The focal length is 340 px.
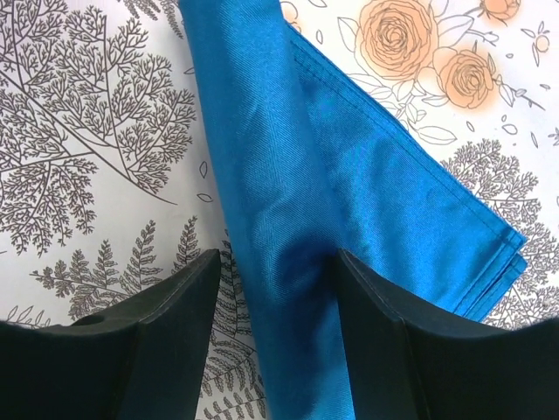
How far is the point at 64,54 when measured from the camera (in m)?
0.14

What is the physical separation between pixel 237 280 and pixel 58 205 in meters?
0.08

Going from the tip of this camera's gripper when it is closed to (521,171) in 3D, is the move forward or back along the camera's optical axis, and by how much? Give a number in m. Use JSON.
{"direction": "forward", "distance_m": 0.023}

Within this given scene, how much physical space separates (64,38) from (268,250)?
0.387ft

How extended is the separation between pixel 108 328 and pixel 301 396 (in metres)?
0.10

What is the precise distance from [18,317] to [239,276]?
0.10 metres

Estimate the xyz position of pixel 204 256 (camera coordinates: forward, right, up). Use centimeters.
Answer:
(13.5, -2.9, -1.7)

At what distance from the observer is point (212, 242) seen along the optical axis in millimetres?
153

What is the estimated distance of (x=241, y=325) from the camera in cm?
15.9

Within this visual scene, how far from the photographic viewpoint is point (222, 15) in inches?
4.76

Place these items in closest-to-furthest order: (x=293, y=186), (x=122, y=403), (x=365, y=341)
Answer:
(x=122, y=403), (x=365, y=341), (x=293, y=186)

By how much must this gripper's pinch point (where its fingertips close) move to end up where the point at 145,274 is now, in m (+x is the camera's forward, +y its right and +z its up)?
(0.001, -0.058, -0.007)

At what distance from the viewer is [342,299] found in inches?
5.14

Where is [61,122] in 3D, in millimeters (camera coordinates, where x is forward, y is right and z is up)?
(139, -89, 37)

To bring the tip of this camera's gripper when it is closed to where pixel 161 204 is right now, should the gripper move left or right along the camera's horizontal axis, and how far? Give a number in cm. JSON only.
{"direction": "left", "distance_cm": 5.0}

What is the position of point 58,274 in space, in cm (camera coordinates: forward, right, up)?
(14.5, -9.5, -2.6)

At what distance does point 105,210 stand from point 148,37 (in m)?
0.07

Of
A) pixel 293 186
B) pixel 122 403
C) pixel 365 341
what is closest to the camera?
pixel 122 403

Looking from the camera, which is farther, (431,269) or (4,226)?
(431,269)

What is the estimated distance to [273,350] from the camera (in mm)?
138

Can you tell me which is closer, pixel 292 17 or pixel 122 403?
pixel 122 403

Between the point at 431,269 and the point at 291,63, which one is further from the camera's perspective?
the point at 431,269

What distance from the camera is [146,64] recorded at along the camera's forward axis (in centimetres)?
14.2

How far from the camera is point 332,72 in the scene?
152mm

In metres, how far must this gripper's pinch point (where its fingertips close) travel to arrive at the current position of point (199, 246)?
0.04

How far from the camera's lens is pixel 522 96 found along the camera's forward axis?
6.63 inches

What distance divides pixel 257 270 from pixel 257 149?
0.05 meters
